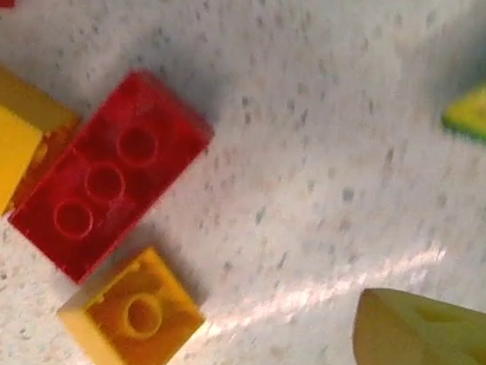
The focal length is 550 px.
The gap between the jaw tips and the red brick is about 79 mm.
